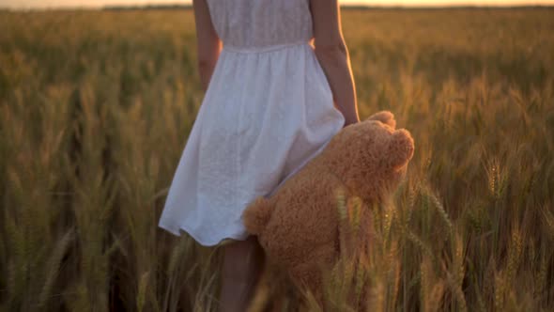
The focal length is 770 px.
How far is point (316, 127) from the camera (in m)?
1.890
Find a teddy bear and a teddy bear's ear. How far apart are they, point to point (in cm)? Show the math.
Teddy bear: pixel (315, 194), depth ≈ 176.2 cm
Teddy bear's ear: pixel (400, 148), depth ≈ 169.2 cm
Offset in the image plane ≈ 20.8 cm
Depth offset = 176.2 - 169.2 = 7.0 cm
Distance = √(offset in the image plane² + depth offset²) = √(20.8² + 7.0²) = 21.9 cm
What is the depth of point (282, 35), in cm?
187.2
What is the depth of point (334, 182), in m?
1.759
